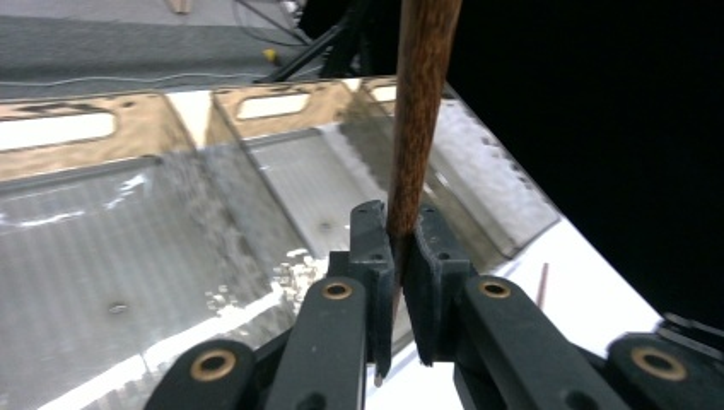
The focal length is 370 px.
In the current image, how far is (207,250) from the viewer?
0.311 metres

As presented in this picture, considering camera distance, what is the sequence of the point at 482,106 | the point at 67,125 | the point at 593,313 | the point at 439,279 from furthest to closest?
the point at 482,106, the point at 593,313, the point at 67,125, the point at 439,279

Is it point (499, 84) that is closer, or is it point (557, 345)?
point (557, 345)

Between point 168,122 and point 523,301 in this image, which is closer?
point 523,301

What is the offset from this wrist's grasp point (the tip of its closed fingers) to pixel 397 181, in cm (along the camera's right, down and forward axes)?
(-0.2, -1.2, -3.4)

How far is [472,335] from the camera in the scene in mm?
65

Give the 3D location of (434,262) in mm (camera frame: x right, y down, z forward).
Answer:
(15, 12, 78)

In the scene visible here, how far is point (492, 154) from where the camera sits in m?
0.498

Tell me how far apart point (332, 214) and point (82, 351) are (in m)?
0.233

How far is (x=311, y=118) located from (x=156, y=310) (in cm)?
26.7

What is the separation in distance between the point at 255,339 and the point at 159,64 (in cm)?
144.6

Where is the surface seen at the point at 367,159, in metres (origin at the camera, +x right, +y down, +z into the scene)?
(0.007, -0.055, 0.444)

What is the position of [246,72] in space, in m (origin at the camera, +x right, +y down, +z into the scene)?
(-0.489, -0.564, 1.569)

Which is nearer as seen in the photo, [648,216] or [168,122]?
[168,122]

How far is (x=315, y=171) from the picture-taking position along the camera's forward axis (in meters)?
0.419

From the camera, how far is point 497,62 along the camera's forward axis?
1.216 meters

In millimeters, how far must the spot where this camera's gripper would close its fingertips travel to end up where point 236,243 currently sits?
181

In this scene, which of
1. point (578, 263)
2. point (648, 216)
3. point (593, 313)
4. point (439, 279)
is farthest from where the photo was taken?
point (648, 216)

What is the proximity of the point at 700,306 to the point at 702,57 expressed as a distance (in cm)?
67.9

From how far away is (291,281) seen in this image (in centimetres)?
29.5

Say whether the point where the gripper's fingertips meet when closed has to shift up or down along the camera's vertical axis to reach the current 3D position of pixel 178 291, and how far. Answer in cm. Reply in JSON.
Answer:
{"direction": "down", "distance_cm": 5.9}

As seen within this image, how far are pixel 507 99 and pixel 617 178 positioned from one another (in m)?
0.409

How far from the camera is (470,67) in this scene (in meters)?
1.286

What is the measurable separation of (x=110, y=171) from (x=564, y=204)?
49.43 inches

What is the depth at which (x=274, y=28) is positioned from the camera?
183.5 cm

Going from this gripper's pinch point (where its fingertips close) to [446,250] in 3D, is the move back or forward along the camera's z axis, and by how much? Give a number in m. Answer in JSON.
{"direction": "back", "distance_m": 0.032}

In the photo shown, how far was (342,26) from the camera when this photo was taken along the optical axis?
147.5 cm
